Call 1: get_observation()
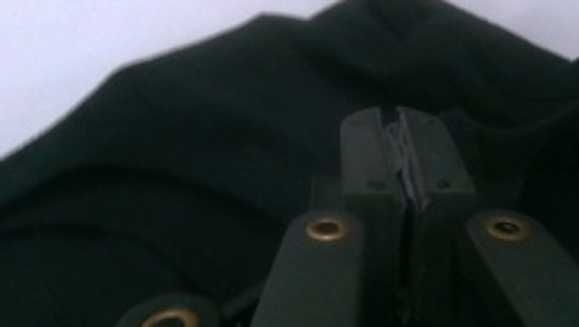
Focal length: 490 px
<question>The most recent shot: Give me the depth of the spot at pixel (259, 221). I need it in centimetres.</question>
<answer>21.9 cm</answer>
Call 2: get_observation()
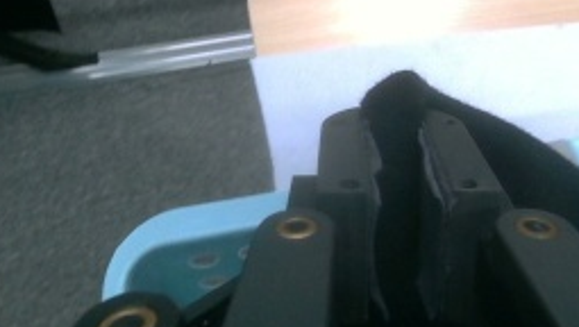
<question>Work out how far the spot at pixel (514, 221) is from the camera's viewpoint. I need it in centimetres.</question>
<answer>7.0 cm</answer>
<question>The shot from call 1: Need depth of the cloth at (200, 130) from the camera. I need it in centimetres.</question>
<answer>24.6 cm</answer>
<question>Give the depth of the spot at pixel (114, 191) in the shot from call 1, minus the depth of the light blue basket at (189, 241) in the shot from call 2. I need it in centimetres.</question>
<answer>7.8 cm</answer>
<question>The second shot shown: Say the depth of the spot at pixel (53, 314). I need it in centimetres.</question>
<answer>90.5 cm</answer>
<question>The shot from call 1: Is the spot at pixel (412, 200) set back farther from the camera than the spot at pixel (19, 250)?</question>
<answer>no</answer>
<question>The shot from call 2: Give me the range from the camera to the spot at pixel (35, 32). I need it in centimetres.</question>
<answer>119.1 cm</answer>
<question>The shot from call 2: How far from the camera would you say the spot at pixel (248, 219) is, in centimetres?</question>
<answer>14.7 cm</answer>
